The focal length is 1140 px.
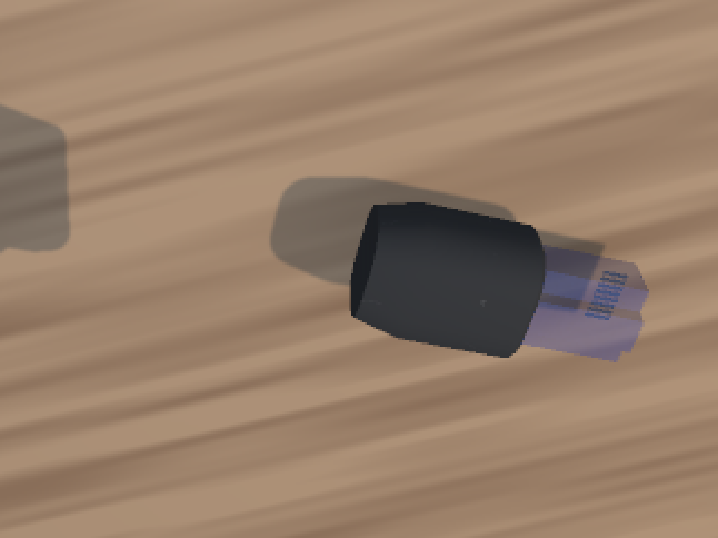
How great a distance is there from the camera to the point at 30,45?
0.440ft

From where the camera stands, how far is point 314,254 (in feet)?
0.498

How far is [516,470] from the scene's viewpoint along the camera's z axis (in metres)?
0.175

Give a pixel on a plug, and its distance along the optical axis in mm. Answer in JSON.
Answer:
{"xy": [490, 285], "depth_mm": 139}

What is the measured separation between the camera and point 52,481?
0.171 metres

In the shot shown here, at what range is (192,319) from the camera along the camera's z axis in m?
0.157

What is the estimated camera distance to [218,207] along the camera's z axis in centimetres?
14.7

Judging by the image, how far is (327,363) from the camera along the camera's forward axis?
0.162 metres

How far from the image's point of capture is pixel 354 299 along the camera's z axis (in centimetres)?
14.5
